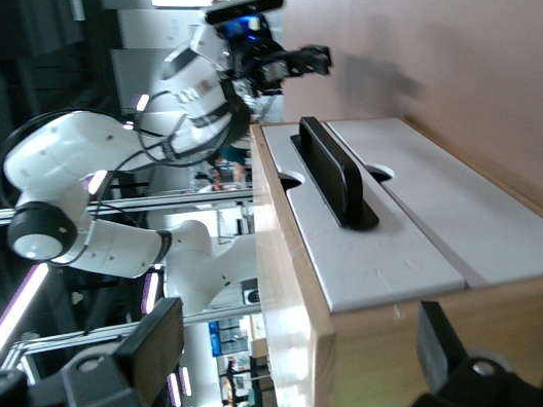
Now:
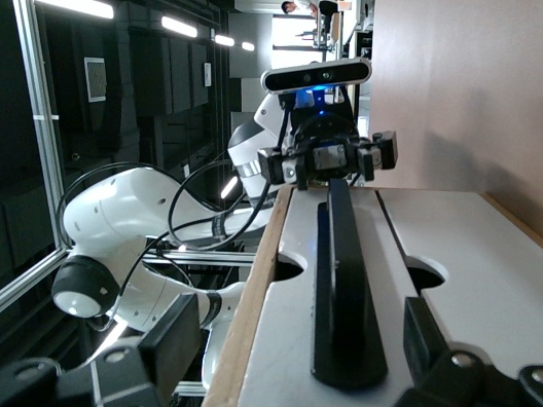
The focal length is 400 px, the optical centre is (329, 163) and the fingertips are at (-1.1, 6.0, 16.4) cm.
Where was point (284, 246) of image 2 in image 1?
[281, 167]
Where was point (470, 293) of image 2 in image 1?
[409, 181]
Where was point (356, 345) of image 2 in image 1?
[358, 211]
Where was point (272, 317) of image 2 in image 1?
[299, 206]
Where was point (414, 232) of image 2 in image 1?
[365, 149]
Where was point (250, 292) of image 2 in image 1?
[276, 196]
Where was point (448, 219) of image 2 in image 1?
[384, 138]
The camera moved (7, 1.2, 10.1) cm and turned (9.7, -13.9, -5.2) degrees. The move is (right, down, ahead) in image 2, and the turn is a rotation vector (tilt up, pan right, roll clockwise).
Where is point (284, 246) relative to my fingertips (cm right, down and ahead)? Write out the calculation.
In image 1: (281, 167)
Lens distortion: small
Without the rotation = (281, 167) rotated by (-9.7, 13.9, 5.2) degrees = (375, 236)
Parallax in x = 375 - 284 = 91 px
Pixels from centre = 375 - 329 = 46 px
Depth = (focal length * move right - pixels from centre * move ahead) / parallax = (400 * 7 - 46 * 10.1) / 91 = (2800 - 464.6) / 91 = 2335.4 / 91 = 25.7 cm
Right of the camera = (x - centre x) * depth / focal length = (284 - 329) * 25.7 / 400 = -2.9 cm
Down from the camera = (y - centre y) * depth / focal length = (246 - 163) * 25.7 / 400 = 5.3 cm
Offset = (right, down, depth) - fingertips = (-2.9, 5.3, 25.7) - (-1.1, 6.0, 16.4) = (-1.8, -0.7, 9.3) cm
Between the fingers? no
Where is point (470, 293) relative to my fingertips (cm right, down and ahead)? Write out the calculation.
In image 1: (409, 181)
Lens distortion: small
Without the rotation = (409, 181) rotated by (-9.7, 13.9, 5.2) degrees = (515, 268)
Parallax in x = 515 - 470 = 45 px
Pixels from centre = 515 - 329 = 186 px
Depth = (focal length * move right - pixels from centre * move ahead) / parallax = (400 * 7 - 186 * 10.1) / 45 = (2800 - 1878.6) / 45 = 921.4 / 45 = 20.5 cm
Right of the camera = (x - centre x) * depth / focal length = (470 - 329) * 20.5 / 400 = 7.2 cm
Down from the camera = (y - centre y) * depth / focal length = (293 - 163) * 20.5 / 400 = 6.7 cm
Offset = (right, down, depth) - fingertips = (7.2, 6.7, 20.5) - (-1.1, 6.0, 16.4) = (8.3, 0.7, 4.1) cm
Between the fingers? no
